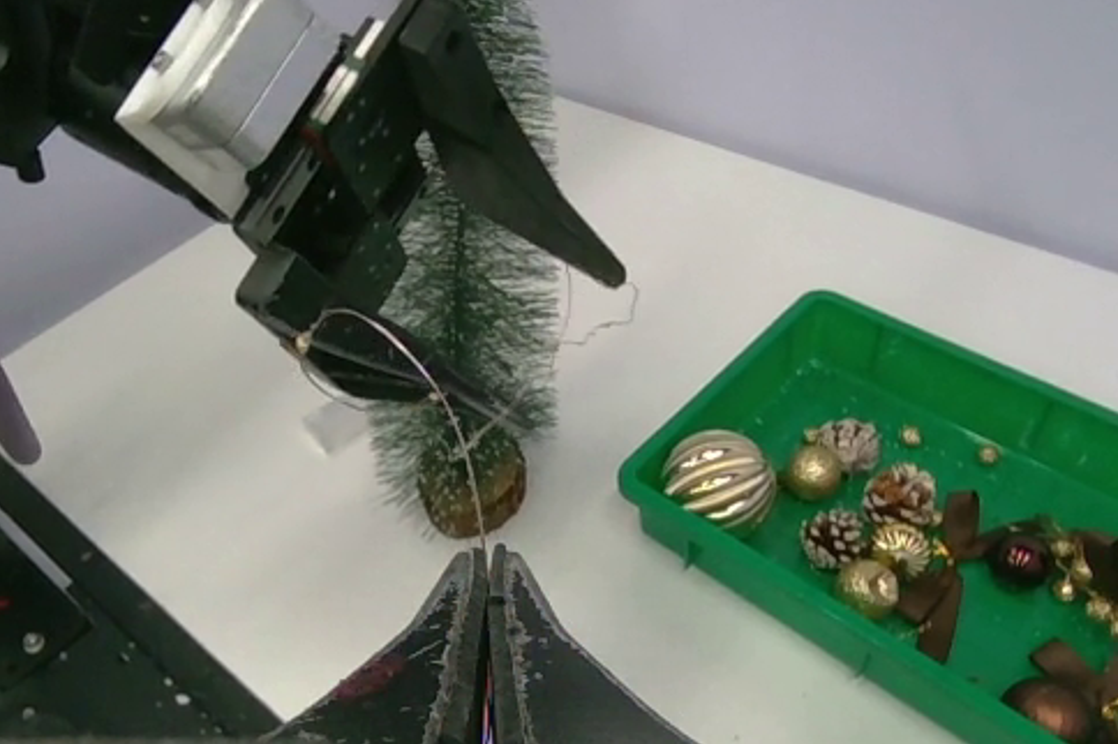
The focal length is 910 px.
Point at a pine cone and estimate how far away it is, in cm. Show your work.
Position in the image: (832, 537)
Edge pixels: (804, 552), (862, 523)
Size in the image = √((862 - 804)² + (552 - 523)²) = 65 px
Actual size ≈ 4.0 cm
Distance = focal length × actual size / size in the image = 910 × 4.0 / 65 = 56.0 cm
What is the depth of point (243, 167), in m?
0.26
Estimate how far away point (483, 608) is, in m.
0.12
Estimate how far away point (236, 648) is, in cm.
60.7
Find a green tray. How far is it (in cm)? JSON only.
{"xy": [1079, 463], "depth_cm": 60.4}
